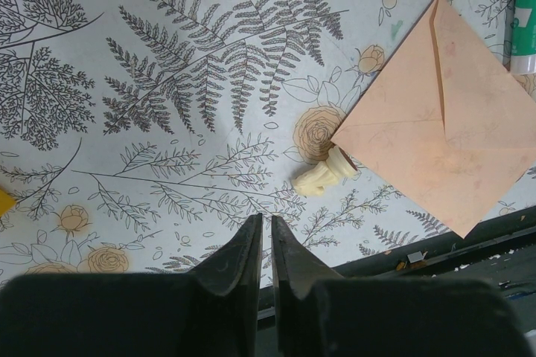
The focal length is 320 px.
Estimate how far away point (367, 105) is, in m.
0.21
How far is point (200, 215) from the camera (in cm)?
22.5
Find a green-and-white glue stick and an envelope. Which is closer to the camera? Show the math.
Green-and-white glue stick: pixel (534, 41), depth ≈ 20.4 cm
Envelope: pixel (447, 129), depth ≈ 23.1 cm
Compare the depths: 20.4 < 23.1
Closer to the camera: green-and-white glue stick
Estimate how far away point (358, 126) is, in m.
0.22
